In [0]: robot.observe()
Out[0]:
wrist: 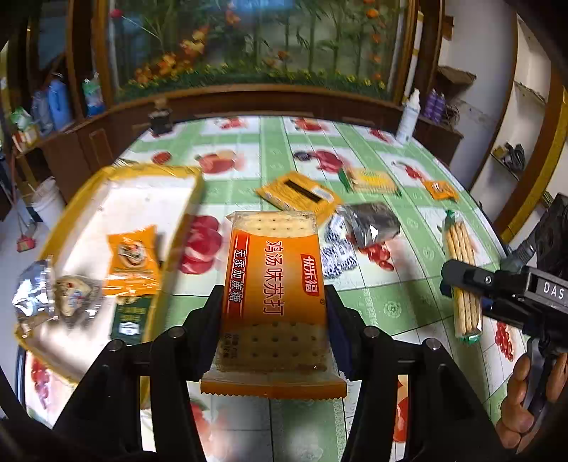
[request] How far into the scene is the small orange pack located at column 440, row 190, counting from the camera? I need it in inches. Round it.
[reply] 14 inches.
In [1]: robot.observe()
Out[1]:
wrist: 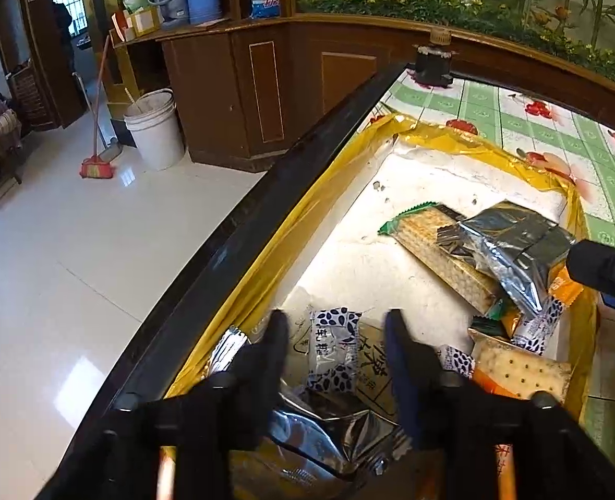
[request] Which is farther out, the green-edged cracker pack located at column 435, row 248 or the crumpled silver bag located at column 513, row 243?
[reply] The green-edged cracker pack.
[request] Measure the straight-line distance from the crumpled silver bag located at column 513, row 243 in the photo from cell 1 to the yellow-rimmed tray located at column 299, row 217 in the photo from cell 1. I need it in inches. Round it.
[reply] 5 inches.
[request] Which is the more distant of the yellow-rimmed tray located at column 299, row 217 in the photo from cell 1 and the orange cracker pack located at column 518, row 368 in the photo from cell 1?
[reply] The yellow-rimmed tray.
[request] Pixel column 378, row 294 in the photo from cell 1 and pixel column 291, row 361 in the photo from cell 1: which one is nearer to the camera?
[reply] Pixel column 291, row 361 in the photo from cell 1.
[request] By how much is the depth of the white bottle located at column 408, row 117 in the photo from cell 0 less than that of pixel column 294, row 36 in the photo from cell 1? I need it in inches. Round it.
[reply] 25 inches.
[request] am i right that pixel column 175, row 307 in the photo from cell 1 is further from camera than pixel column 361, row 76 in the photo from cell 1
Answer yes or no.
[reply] No.
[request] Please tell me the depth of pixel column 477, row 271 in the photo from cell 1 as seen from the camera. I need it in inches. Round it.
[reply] 6 inches.
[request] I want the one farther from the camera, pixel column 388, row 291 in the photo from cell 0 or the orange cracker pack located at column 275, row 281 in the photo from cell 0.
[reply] Pixel column 388, row 291 in the photo from cell 0.
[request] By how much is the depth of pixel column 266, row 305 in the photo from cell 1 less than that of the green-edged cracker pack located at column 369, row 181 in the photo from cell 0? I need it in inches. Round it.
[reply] 6 inches.
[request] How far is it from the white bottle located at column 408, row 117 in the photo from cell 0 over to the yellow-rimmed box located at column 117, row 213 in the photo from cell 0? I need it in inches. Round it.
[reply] 28 inches.
